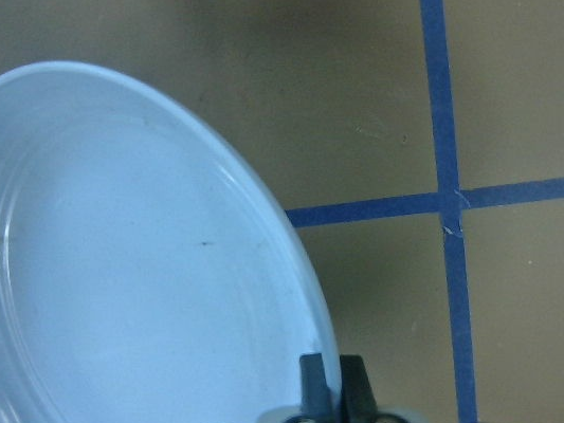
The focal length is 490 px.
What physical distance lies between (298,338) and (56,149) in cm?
11.4

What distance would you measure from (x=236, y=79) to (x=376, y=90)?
0.222 feet

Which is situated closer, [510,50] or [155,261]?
[155,261]

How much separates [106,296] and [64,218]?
0.04 meters

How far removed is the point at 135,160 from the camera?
177mm

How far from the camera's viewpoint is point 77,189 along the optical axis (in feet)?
0.63

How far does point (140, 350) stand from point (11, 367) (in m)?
0.06

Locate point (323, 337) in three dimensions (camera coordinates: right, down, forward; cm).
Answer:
(1.2, 3.7, 14.4)

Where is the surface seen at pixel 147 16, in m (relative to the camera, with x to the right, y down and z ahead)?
(-0.065, -0.095, 0.238)

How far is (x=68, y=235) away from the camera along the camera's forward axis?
20.0cm

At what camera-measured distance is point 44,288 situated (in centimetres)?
20.9

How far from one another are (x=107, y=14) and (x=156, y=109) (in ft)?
0.36

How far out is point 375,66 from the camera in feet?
0.74

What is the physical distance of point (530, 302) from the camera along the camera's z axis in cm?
23.9

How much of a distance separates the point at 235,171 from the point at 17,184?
0.10 meters

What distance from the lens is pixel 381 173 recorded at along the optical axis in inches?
9.33

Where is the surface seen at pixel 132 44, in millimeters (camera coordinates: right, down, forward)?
(-74, -82, 243)

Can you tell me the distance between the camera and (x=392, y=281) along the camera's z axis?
9.81 inches

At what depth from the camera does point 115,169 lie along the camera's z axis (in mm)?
182

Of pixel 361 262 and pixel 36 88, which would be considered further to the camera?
pixel 361 262

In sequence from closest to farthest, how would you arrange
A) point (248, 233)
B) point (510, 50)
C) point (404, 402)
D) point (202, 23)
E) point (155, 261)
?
point (248, 233) → point (155, 261) → point (510, 50) → point (202, 23) → point (404, 402)

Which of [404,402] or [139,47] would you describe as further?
[404,402]

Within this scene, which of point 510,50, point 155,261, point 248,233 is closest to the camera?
point 248,233
